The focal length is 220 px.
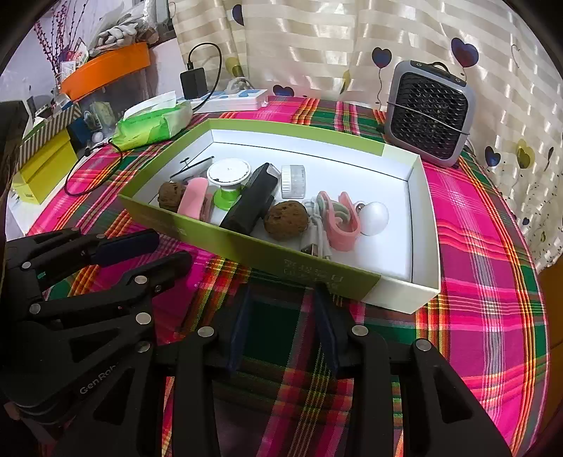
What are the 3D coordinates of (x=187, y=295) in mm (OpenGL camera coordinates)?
(-61, -39, -129)

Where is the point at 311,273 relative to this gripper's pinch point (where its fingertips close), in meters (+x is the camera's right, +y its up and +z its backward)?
(0.016, 0.016, 0.013)

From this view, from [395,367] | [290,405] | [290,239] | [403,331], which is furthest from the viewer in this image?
[290,239]

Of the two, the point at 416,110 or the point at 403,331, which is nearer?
the point at 403,331

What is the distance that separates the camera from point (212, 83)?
0.399 m

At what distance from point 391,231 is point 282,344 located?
4.66 inches

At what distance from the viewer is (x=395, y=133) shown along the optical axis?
239mm

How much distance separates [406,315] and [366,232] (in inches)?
2.54

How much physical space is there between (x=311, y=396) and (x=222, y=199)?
151mm

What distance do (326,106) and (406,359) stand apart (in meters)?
0.427

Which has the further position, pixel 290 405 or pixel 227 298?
pixel 227 298

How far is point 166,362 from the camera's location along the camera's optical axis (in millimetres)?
61

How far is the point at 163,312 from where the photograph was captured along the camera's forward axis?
12.0 centimetres

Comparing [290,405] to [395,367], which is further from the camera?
[290,405]

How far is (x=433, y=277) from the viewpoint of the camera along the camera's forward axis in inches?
3.93

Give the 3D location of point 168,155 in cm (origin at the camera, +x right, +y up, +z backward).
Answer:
(-11.5, 8.3, -19.1)

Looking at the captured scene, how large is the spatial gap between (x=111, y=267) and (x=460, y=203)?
36.2 cm

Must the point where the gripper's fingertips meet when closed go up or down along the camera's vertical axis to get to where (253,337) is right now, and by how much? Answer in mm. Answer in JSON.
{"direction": "down", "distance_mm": 21}

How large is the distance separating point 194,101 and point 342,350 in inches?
18.12

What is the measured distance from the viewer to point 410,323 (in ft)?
0.365

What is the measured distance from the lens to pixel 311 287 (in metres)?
0.131

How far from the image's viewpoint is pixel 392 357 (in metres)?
0.064

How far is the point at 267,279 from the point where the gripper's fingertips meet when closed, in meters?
0.014

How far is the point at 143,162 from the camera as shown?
0.240 m

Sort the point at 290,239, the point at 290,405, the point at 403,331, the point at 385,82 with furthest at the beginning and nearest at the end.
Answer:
the point at 385,82, the point at 290,239, the point at 403,331, the point at 290,405

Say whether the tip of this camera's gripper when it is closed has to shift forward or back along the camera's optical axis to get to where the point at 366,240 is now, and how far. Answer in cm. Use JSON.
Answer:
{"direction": "forward", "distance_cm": 2.4}

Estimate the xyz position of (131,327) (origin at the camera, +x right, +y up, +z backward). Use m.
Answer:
(-0.060, -0.037, -0.066)
